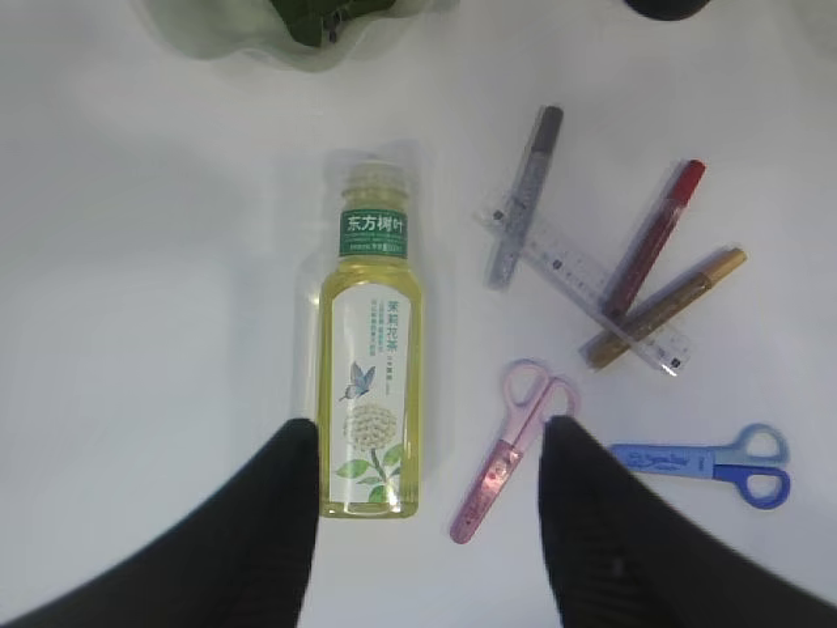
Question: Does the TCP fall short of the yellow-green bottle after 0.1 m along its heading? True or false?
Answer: true

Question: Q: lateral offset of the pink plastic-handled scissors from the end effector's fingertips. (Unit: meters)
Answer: 0.066 m right

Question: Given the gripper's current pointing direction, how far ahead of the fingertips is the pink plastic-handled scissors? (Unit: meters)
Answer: 0.264 m

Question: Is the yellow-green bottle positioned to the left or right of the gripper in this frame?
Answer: left

